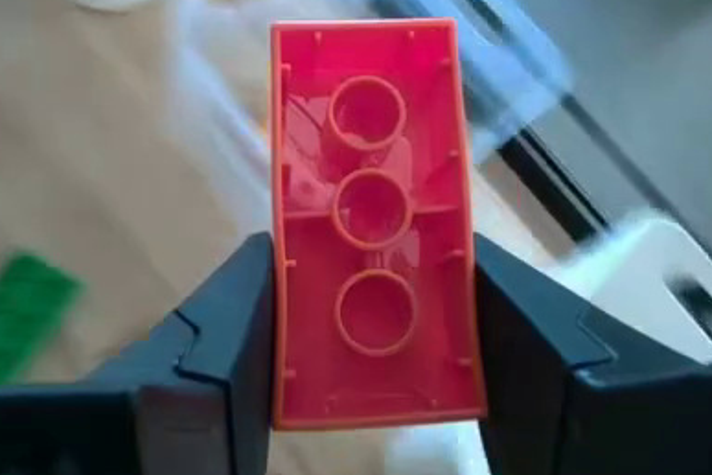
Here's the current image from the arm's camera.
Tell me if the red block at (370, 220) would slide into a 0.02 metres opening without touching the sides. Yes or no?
No
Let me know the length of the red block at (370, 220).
Approx. 0.064 metres
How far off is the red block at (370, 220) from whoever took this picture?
Approx. 0.095 metres
